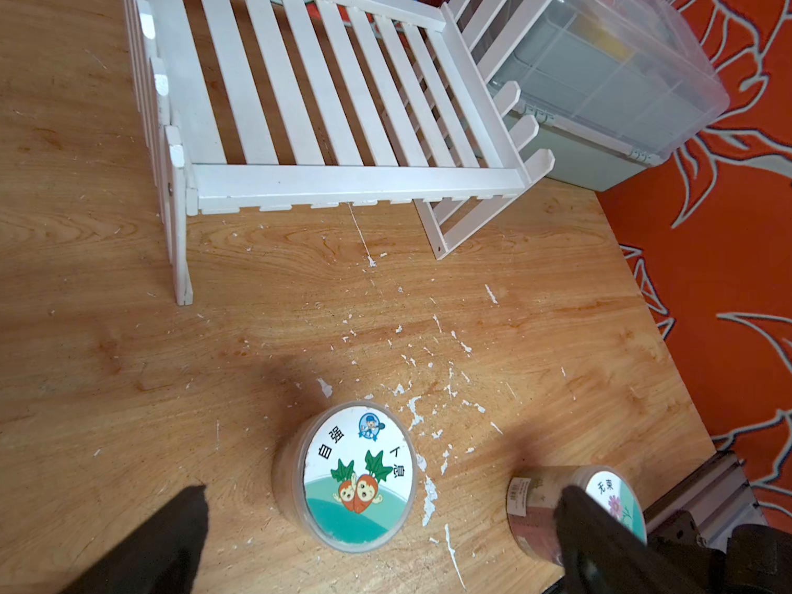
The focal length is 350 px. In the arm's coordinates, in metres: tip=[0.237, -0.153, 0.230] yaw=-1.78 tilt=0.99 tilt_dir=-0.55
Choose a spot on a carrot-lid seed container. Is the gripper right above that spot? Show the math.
Carrot-lid seed container: pixel (360, 477)
Going straight down, the gripper lands at: (252, 488)
Gap right in the picture ~ 0.052 m
Gap up in the picture ~ 0.007 m
Picture right, in the arm's axes = (cos(yaw), sin(yaw)) = (cos(-1.78), sin(-1.78)) = (-0.208, -0.978)
Picture up, in the arm's axes = (-sin(yaw), cos(yaw)) = (0.978, -0.208)
Move = gap right * picture right + gap up * picture up = 0.052 * (-0.208, -0.978) + 0.007 * (0.978, -0.208) = (-0.004, -0.052) m
Goal = tip + move = (0.237, -0.153) + (-0.004, -0.052) = (0.233, -0.205) m
Length of the move = sqrt((-0.004)**2 + (-0.052)**2) = 0.052 m
Lined up (within 0.02 m)? 0.052 >= 0.02, so no
